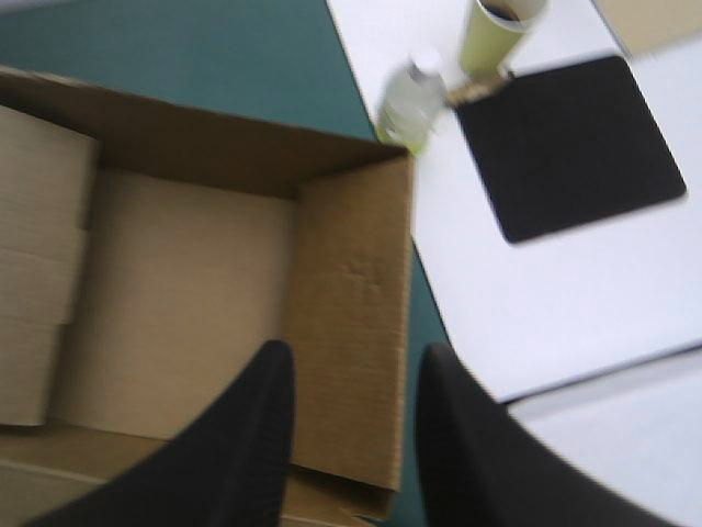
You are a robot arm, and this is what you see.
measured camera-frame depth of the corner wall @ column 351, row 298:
0.335 meters
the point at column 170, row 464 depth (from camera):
0.072 meters
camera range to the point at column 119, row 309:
0.393 meters
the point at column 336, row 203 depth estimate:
0.373 meters
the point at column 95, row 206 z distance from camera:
0.414 meters
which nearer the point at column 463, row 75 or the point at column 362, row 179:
the point at column 362, row 179
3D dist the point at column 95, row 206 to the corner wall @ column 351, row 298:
0.218 meters
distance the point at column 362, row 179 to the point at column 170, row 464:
0.296 meters
